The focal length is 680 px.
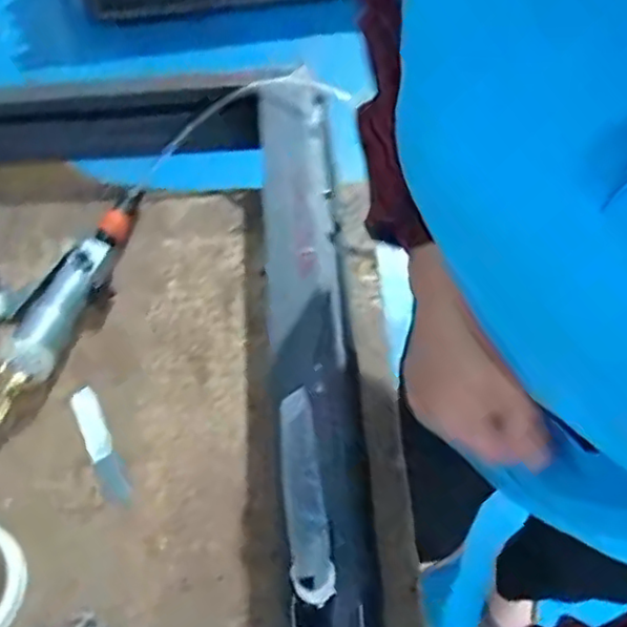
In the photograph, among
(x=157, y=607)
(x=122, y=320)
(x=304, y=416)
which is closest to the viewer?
(x=304, y=416)

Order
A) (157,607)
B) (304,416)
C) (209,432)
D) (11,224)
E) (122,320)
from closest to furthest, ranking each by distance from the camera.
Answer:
(304,416)
(157,607)
(209,432)
(122,320)
(11,224)

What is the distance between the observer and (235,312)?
607 millimetres

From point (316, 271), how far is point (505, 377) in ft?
0.640

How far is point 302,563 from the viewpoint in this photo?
1.268ft

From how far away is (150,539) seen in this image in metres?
0.506

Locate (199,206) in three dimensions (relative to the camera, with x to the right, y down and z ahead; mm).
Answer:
(-113, -106, 670)

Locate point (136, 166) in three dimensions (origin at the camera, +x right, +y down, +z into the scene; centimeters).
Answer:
(-18.1, -14.9, 68.9)

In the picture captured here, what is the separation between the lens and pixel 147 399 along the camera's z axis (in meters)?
0.559

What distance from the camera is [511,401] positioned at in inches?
15.61

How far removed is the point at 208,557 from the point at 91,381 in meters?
0.178

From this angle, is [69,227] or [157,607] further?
[69,227]

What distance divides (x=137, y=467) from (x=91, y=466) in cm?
3.5

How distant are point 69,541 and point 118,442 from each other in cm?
8.2

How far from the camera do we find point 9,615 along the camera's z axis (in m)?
0.465

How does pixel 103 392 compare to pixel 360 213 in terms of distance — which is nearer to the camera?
pixel 103 392

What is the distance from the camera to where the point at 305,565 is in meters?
0.386

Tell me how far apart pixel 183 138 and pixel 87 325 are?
0.212m

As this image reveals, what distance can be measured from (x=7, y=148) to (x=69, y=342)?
0.269 meters

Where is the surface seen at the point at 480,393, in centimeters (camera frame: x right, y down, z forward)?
(9.7, 4.7, 40.1)

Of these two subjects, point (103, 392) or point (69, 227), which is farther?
point (69, 227)

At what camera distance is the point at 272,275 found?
1.736 feet

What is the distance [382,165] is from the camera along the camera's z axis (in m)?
0.435
